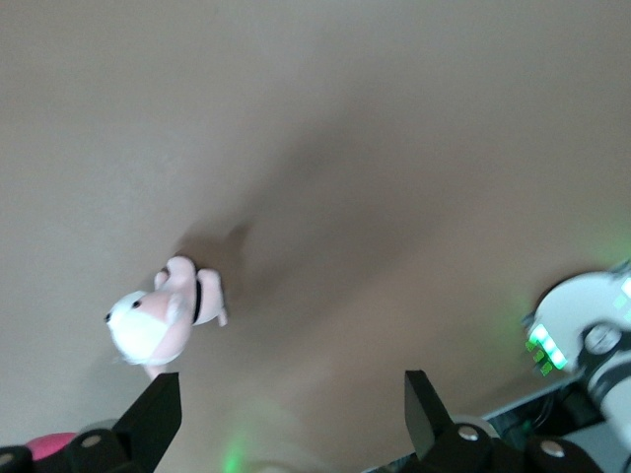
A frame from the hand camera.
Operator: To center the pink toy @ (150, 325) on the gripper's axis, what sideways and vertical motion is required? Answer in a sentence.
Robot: The sideways and vertical offset from the gripper's axis to the pink toy @ (150, 325) is 218 mm to the left and 103 mm down.
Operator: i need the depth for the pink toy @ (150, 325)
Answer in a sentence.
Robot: The camera is 526 mm from the pink toy @ (150, 325).
